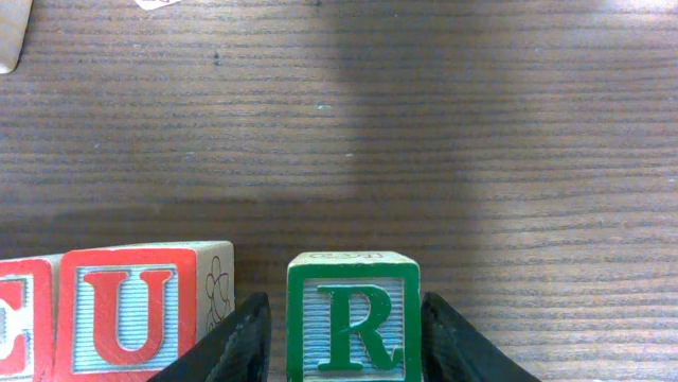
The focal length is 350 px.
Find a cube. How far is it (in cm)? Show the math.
Position in the image: (354, 316)
Opposite edges: (287, 316), (420, 316)
Size in the image = 420 - 287 = 133 px
Physical size ≈ 3.0 cm
Distance = focal length · physical size / size in the image = 350 · 3.0 / 133 = 7.9 cm
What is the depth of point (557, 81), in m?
0.11
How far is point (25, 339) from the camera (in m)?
0.07
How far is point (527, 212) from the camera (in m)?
0.11
